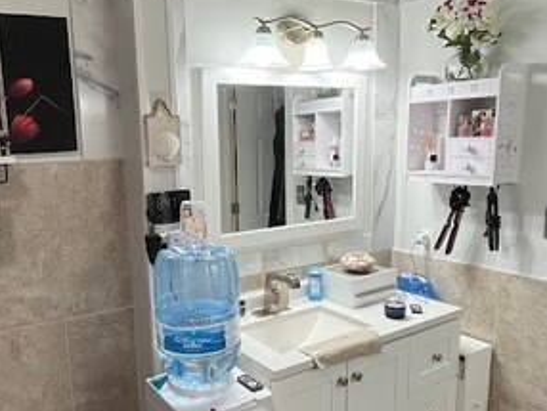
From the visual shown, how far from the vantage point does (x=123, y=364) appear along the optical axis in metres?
1.62

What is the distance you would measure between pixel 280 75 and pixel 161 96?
2.20 feet

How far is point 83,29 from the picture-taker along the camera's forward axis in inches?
58.6

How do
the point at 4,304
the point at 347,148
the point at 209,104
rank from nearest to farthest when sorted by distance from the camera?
1. the point at 4,304
2. the point at 209,104
3. the point at 347,148

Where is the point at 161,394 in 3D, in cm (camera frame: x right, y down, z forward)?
(-34, 56, 133)

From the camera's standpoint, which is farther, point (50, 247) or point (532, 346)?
point (532, 346)

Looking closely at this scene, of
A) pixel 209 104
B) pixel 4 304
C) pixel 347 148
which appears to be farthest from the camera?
pixel 347 148

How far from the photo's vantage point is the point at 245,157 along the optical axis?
76.5 inches

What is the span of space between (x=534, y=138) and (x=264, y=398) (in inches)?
56.0

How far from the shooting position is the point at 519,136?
1946mm

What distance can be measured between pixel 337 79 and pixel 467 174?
678 millimetres

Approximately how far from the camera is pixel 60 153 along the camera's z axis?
146 cm

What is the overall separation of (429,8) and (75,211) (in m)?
1.76

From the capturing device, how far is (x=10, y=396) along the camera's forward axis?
1403 millimetres

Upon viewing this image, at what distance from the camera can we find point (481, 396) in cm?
211

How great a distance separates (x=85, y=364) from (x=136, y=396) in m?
0.25

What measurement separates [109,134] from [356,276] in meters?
1.16

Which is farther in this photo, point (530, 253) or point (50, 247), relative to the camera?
point (530, 253)

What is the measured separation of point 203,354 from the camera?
1339mm

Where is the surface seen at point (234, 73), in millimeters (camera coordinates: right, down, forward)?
(-174, -506, 1862)

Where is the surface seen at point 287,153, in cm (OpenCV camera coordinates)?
(4, -22, 209)

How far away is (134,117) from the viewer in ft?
4.82

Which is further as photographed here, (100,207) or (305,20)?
(305,20)
